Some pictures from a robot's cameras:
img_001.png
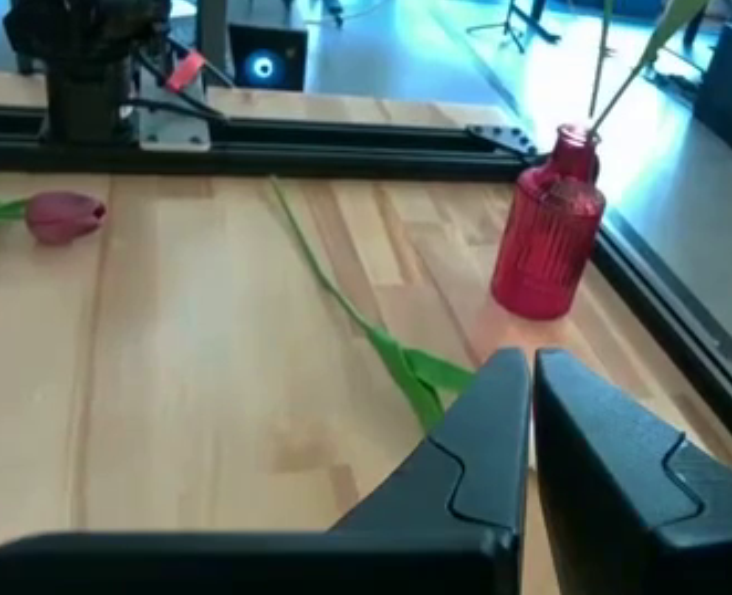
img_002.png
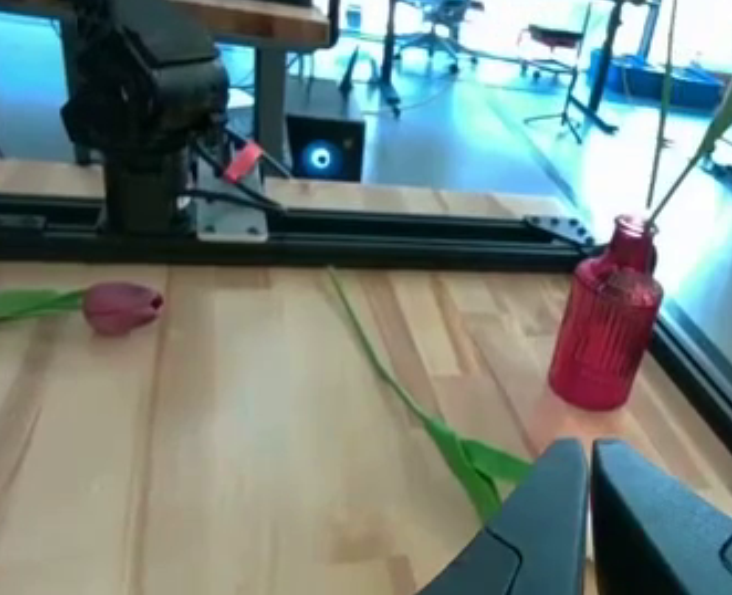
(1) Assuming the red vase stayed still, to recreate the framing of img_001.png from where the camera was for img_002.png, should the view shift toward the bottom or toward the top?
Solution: Toward the bottom
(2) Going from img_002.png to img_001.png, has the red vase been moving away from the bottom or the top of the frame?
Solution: The bottom
